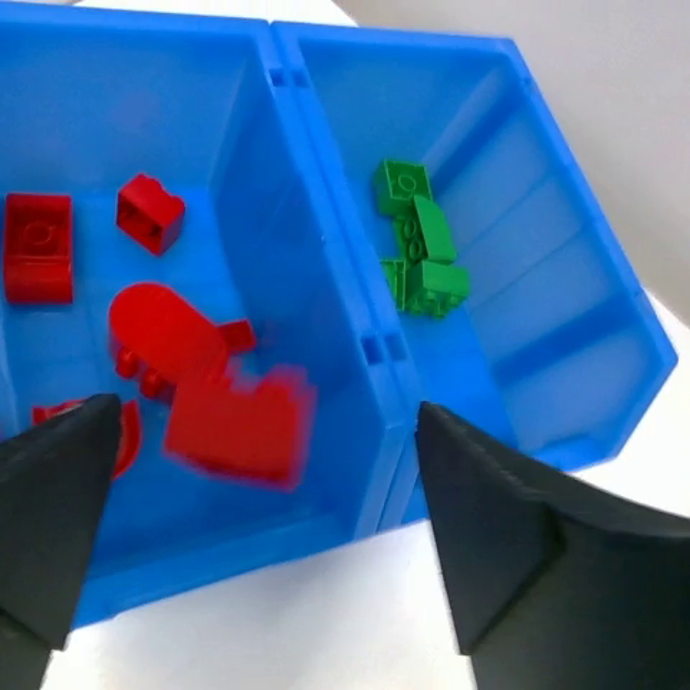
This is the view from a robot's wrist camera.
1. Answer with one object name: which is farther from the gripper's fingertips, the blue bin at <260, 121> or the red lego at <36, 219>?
the red lego
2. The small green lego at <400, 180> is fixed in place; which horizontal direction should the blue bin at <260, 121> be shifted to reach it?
right
